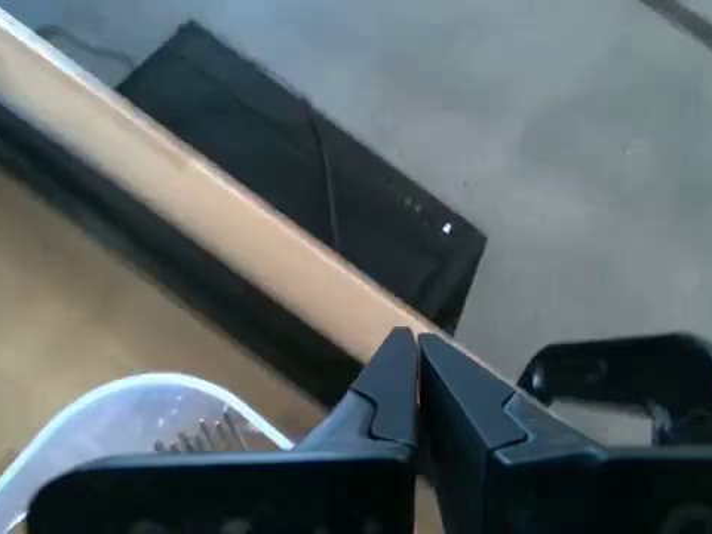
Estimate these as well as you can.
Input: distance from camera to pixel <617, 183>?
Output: 1117 millimetres
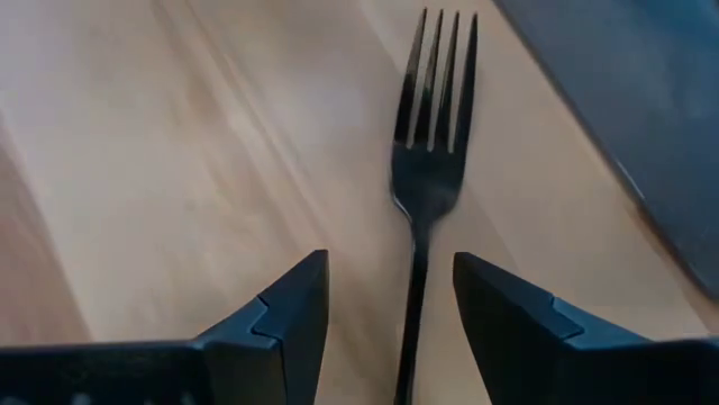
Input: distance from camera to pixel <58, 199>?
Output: 123 millimetres
